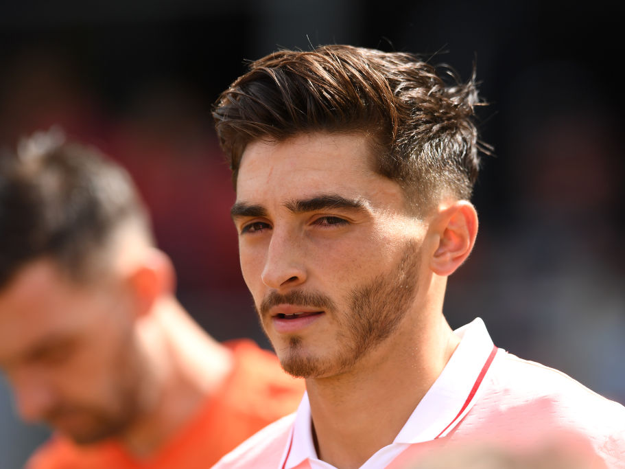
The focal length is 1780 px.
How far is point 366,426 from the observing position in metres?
4.62

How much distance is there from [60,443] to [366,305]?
5.38m

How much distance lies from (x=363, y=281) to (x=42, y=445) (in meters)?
8.17

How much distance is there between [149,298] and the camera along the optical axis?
873cm

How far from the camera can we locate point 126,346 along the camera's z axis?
8592 millimetres

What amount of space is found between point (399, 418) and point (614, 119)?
995 cm

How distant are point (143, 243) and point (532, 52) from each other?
676 centimetres

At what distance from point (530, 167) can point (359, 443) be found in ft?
30.9

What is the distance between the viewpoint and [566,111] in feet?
46.7

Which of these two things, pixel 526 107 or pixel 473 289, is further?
pixel 526 107

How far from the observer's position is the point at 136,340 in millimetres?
8631

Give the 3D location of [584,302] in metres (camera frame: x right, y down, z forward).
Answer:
(1.77, 0.44, 11.60)

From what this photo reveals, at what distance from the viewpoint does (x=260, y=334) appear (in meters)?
12.5

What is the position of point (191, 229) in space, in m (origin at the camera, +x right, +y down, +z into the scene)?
(-1.01, -0.05, 14.91)

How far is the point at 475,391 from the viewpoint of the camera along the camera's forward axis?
4607mm

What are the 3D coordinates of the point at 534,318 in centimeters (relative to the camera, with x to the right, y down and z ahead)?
(146, 55, 1172)

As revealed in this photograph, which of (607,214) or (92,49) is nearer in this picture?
(607,214)

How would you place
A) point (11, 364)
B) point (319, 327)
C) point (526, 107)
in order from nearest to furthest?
point (319, 327)
point (11, 364)
point (526, 107)

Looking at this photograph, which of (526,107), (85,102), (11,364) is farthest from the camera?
(85,102)

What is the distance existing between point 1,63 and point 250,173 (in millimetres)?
14304

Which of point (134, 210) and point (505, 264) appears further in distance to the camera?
point (505, 264)

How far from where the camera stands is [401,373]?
4.65 meters

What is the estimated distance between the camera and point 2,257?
8353 mm
